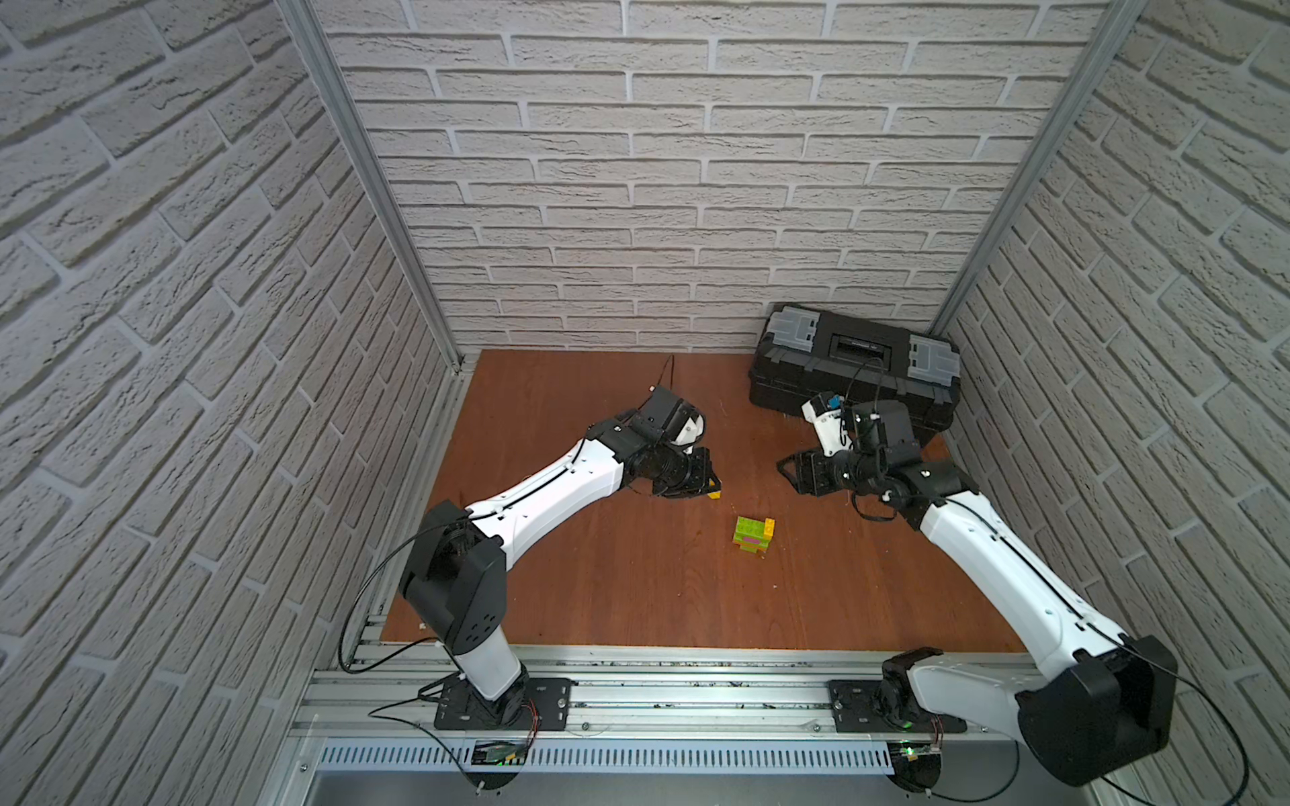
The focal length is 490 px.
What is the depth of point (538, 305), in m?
1.15
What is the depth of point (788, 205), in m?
0.96
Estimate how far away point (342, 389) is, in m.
0.83
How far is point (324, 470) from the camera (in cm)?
79.3
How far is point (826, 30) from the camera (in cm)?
73.4
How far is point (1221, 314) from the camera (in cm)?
58.1
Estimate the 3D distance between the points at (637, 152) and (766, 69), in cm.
24.6
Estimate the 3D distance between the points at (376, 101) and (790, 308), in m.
0.87
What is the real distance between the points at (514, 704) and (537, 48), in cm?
96.9
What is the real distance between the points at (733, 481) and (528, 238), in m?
0.66
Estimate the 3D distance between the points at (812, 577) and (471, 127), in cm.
100.2
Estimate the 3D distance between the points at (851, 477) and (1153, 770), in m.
0.59
